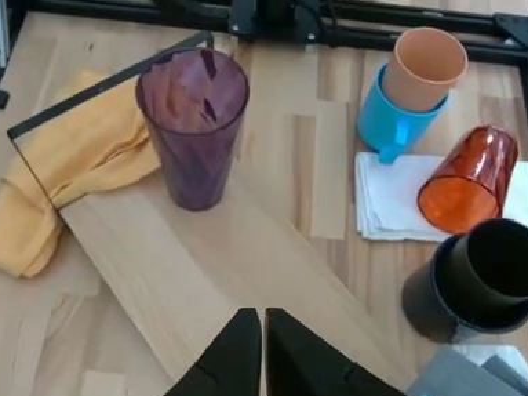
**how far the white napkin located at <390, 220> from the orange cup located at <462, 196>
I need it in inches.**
About 3.2 in.

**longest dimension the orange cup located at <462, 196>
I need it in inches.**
Maybe 5.2 in.

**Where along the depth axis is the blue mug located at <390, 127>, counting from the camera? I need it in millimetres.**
Its depth is about 520 mm.

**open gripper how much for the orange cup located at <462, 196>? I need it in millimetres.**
77 mm, roughly.

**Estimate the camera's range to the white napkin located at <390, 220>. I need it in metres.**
It's about 0.536 m away.

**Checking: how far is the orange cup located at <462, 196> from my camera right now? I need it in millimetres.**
The orange cup located at <462, 196> sits about 503 mm away.

